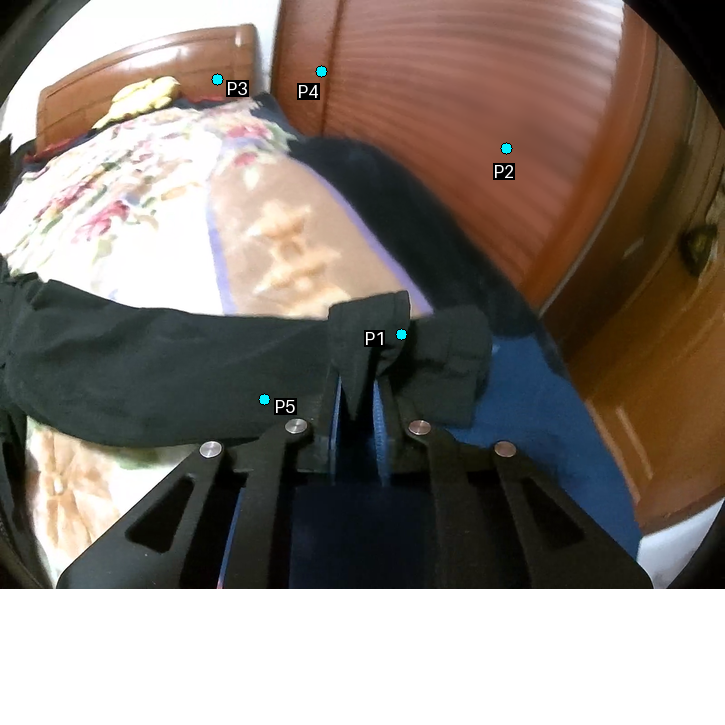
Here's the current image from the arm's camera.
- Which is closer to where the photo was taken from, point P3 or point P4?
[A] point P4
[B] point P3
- A
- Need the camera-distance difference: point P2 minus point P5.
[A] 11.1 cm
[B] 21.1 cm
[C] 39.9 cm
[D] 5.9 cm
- A
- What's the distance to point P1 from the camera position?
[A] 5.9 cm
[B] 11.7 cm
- B
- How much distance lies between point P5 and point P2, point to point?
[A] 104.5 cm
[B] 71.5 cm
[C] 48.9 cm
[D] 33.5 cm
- D
